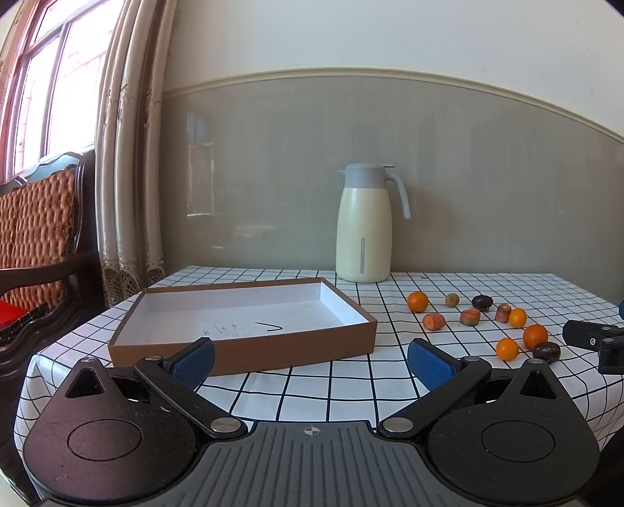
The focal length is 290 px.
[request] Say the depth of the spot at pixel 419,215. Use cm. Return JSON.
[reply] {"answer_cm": 77.3}
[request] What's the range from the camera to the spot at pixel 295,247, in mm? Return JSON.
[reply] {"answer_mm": 820}
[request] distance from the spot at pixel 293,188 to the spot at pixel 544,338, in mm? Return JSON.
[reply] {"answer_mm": 687}
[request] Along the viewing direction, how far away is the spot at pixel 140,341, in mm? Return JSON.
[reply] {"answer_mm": 362}
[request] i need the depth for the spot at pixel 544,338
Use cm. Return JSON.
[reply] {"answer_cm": 32.0}
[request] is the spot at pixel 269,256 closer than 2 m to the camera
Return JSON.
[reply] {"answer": true}
